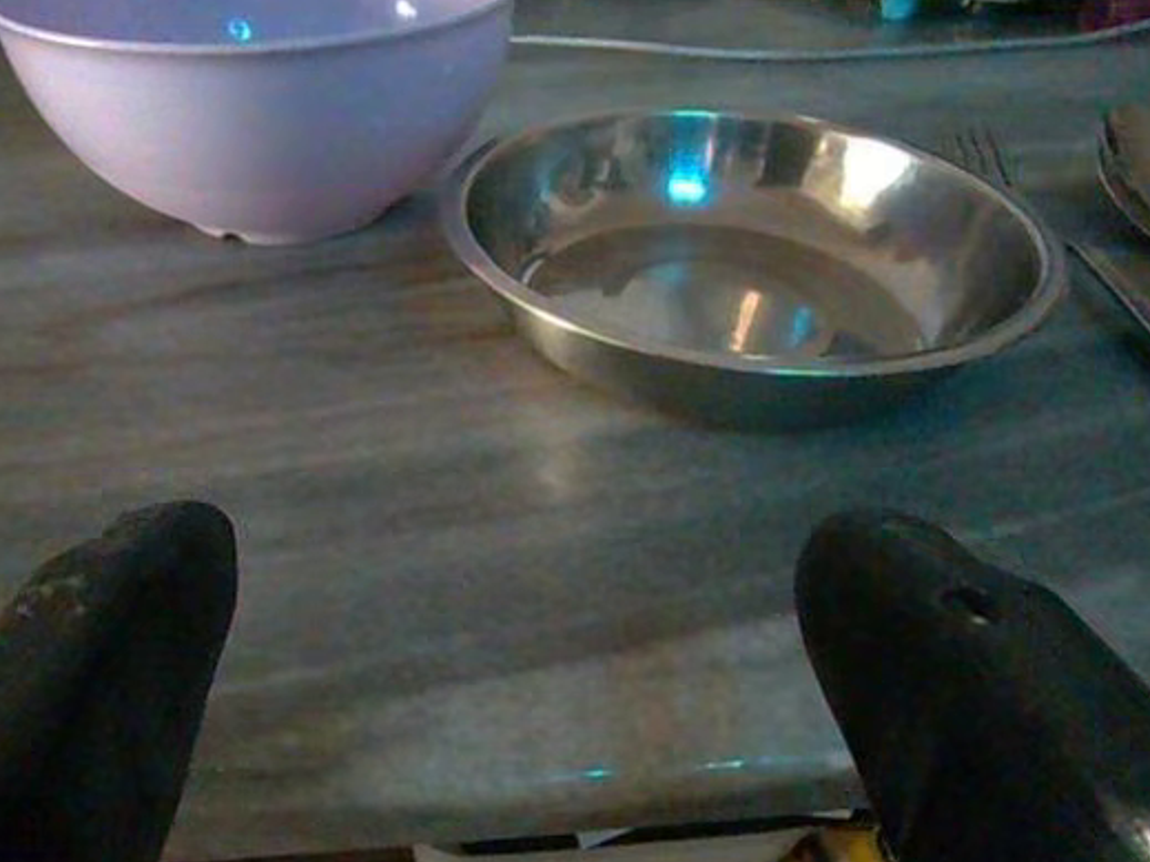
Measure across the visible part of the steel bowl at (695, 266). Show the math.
Physical span ≈ 12.6 cm
Endpoints: (458, 253), (1062, 288)
Span in the image = sqrt((1062 - 458)^2 + (288 - 253)^2) = 605 px
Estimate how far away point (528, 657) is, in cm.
15.0
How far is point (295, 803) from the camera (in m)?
0.133
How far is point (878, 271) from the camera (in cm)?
22.8
